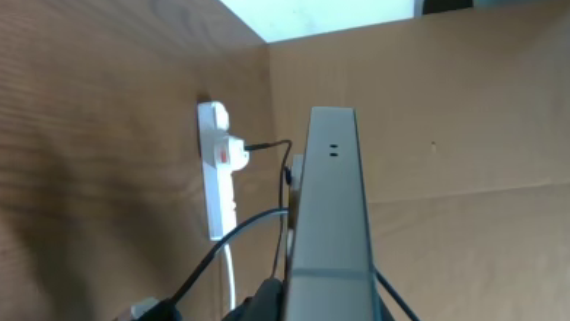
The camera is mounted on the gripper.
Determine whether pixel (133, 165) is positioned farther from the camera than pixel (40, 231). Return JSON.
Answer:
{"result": true}
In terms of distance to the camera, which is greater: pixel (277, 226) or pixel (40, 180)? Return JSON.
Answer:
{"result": "pixel (277, 226)"}
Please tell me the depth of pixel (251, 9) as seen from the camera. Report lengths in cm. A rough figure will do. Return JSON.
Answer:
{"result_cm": 92}
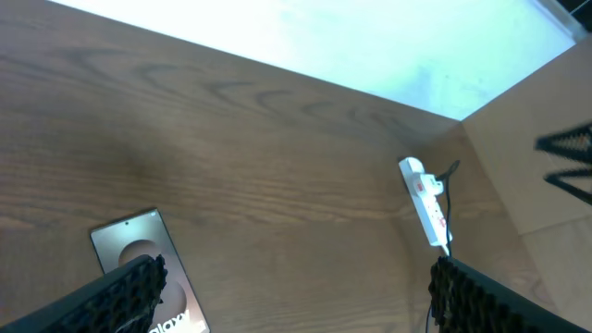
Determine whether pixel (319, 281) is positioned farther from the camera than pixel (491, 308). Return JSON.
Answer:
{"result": true}
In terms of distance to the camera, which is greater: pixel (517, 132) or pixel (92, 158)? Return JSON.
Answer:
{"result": "pixel (517, 132)"}
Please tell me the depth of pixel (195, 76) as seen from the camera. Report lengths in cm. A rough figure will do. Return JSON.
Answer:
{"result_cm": 52}
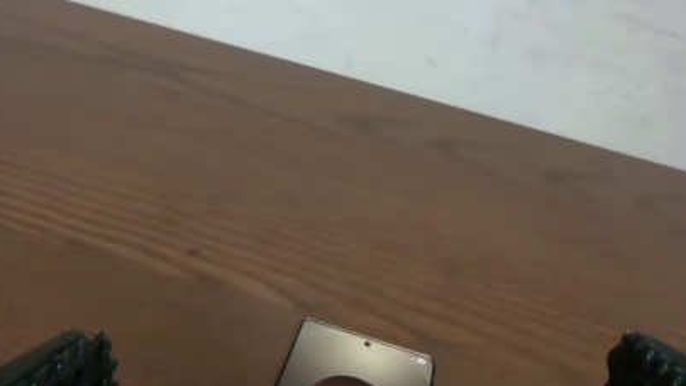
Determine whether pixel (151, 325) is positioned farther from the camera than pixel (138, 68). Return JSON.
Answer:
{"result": false}
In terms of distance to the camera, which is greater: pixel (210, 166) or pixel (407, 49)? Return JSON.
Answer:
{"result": "pixel (407, 49)"}
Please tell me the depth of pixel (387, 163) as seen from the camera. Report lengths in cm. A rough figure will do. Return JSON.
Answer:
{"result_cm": 48}
